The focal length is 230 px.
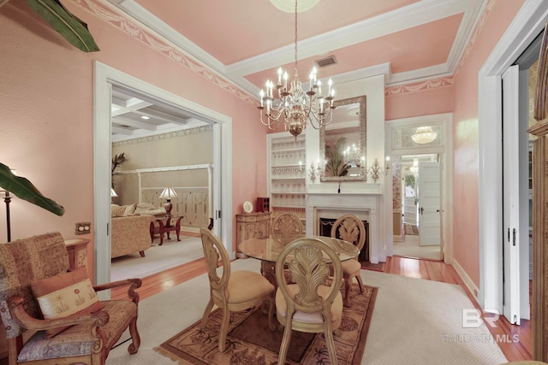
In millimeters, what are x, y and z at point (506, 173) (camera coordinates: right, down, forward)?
(2364, -96, 2373)

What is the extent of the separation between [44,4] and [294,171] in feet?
14.4

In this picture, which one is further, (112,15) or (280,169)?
(280,169)

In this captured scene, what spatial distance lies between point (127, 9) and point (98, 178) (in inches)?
75.5

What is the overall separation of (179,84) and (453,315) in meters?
4.38

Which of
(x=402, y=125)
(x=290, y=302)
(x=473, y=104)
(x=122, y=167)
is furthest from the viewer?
(x=122, y=167)

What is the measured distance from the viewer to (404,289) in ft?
9.98

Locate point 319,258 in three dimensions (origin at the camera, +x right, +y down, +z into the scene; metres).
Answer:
(0.31, 0.51, 1.57)

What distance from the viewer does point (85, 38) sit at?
220cm

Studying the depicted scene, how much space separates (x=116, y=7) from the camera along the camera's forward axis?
2580 mm

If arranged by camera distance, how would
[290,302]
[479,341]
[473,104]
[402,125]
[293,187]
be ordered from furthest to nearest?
[293,187], [402,125], [473,104], [479,341], [290,302]

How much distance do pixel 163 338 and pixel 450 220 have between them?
460 centimetres

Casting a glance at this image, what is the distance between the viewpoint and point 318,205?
4586 mm

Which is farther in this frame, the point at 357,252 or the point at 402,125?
the point at 402,125

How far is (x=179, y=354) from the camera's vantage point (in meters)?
1.86

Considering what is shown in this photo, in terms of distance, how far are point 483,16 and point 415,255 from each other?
3965 mm

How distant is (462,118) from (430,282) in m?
2.43

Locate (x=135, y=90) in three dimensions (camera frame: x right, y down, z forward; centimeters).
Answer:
(-168, -113, 284)

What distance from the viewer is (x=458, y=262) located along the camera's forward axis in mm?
3639

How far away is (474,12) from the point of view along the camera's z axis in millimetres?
2664

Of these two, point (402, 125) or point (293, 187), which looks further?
point (293, 187)

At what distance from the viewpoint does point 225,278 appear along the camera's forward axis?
73.7 inches

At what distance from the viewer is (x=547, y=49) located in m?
1.09
